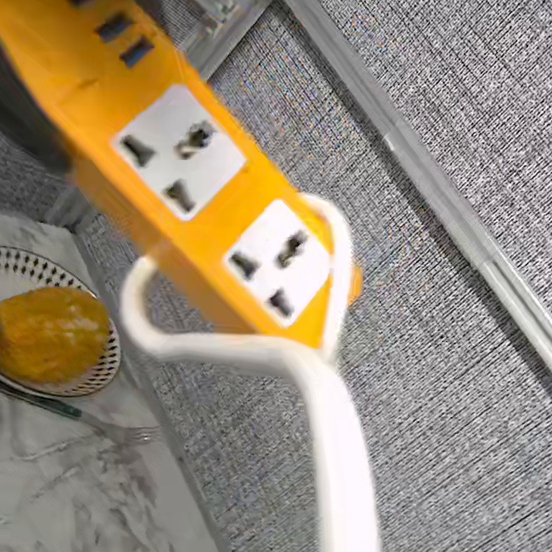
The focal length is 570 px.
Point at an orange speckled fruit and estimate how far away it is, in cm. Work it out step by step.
Location: (51, 323)
Opposite edges: (39, 384), (58, 287)
Size in the image = √((58 − 39)² + (384 − 287)²) = 99 px
Real size ≈ 10.7 cm
Depth = focal length × real size ÷ size in the image = 570 × 10.7 ÷ 99 = 61.6 cm
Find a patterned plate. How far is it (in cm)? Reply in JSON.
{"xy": [0, 270], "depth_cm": 69.2}
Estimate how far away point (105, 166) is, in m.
0.17
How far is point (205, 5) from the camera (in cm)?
75.0
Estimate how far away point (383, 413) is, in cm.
68.9
